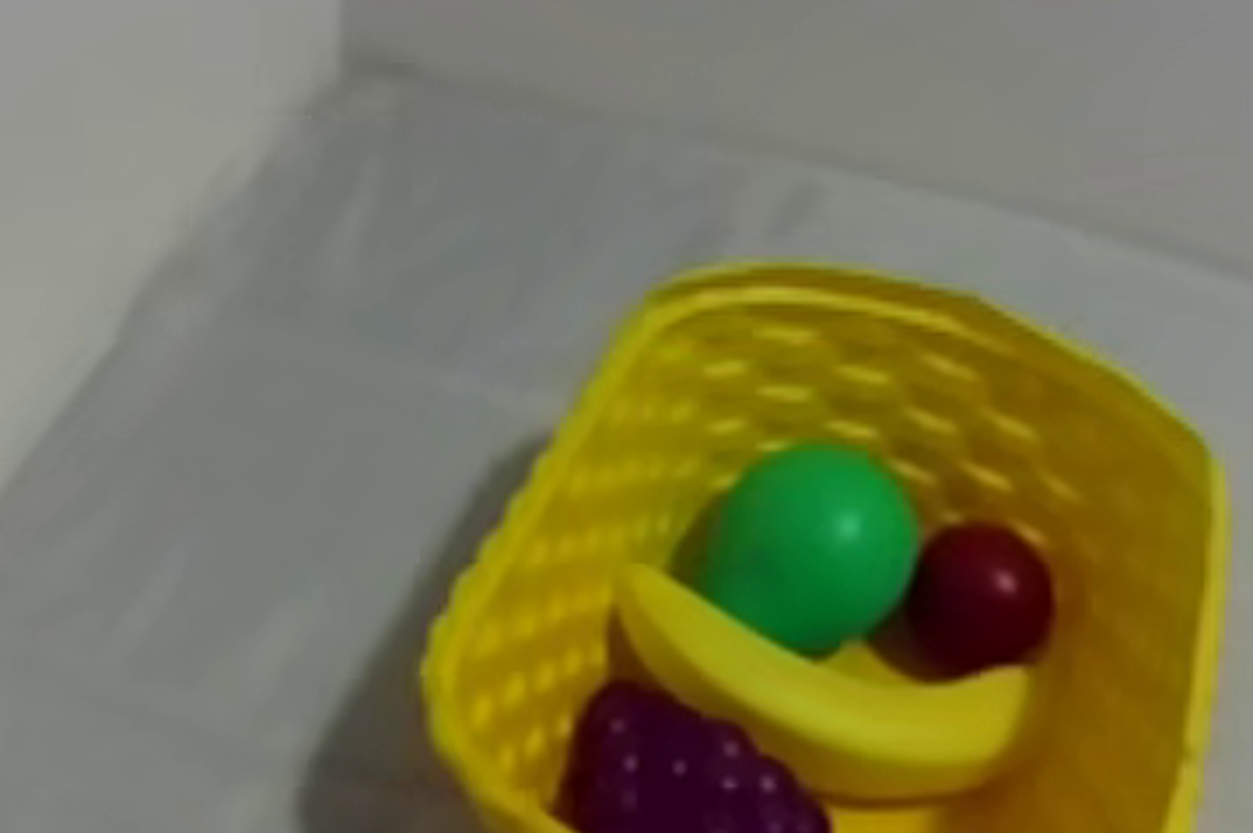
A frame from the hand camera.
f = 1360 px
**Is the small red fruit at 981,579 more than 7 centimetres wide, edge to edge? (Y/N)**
N

